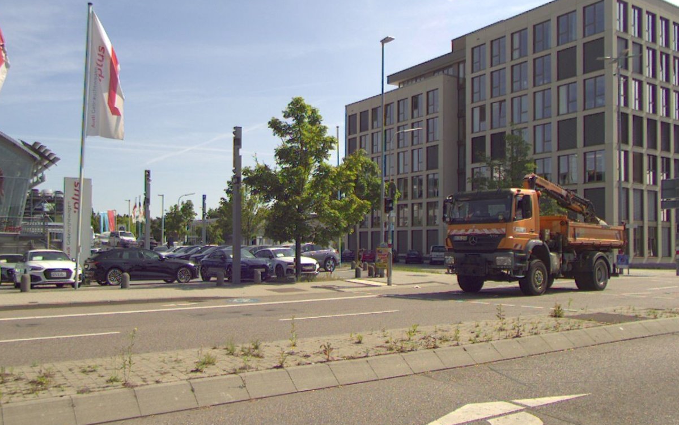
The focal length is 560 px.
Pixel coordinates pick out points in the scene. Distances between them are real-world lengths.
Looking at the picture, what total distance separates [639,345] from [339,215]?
1631 cm

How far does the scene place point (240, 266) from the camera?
73.2 feet

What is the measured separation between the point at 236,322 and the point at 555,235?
12.9 meters

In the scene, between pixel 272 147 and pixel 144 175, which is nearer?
pixel 272 147

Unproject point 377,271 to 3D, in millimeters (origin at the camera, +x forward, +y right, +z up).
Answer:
(25123, 1583, -2508)

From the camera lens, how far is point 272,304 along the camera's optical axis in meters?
12.8

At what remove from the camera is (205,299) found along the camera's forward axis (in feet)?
45.3

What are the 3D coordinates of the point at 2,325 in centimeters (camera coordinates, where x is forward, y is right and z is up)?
(889, -580, -187)

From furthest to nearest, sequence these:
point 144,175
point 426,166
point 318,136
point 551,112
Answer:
point 426,166 → point 551,112 → point 144,175 → point 318,136

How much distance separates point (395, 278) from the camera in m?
22.1

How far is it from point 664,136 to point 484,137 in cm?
1774

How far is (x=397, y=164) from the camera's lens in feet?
265

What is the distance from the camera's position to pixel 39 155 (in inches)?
1307

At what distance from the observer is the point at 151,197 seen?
99.4ft

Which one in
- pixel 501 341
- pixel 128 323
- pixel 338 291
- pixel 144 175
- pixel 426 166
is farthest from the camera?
pixel 426 166

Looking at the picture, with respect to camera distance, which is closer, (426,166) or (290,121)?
(290,121)

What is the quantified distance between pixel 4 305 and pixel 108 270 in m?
8.56

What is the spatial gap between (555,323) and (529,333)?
0.86m

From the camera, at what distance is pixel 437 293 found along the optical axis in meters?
16.1

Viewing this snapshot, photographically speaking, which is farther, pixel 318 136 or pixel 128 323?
pixel 318 136

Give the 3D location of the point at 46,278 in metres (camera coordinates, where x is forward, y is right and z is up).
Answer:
(17.63, -9.87, -2.15)

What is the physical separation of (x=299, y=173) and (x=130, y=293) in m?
9.12

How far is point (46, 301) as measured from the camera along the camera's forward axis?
501 inches
